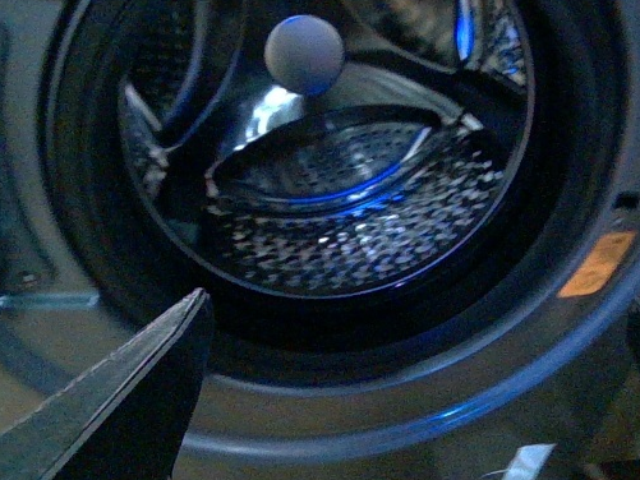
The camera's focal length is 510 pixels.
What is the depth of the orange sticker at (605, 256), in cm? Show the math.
Real span ~ 6.3 cm
Edge pixels: (576, 296), (626, 230)
Apparent span = sqrt((626 - 576)**2 + (296 - 230)**2) = 83 px
Distance = focal length * real span / apparent span = 510 * 6.3 / 83 = 38.7 cm
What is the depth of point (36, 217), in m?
0.282
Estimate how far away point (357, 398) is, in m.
0.412
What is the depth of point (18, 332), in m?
0.311
